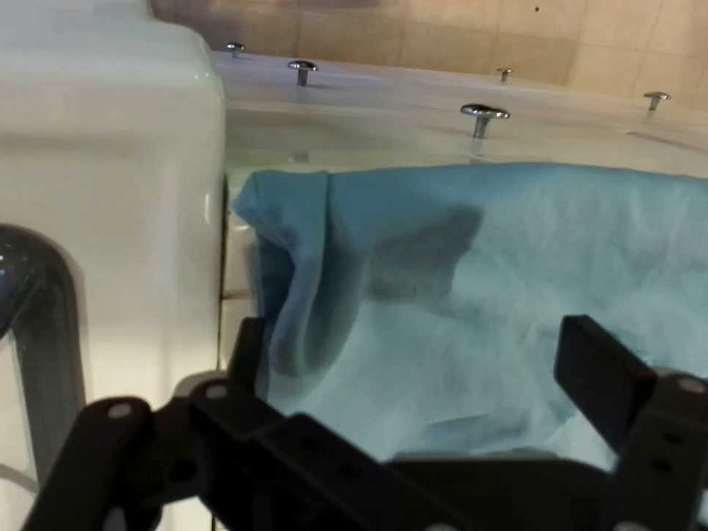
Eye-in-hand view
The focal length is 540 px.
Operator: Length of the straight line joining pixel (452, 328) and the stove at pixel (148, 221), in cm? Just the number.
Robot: 11.2
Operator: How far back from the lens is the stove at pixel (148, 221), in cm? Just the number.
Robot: 15.9
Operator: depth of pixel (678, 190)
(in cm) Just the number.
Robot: 22.4
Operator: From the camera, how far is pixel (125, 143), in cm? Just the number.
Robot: 14.7
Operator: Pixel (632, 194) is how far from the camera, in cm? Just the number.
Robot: 21.4
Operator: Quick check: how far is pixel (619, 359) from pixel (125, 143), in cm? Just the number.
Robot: 14.0
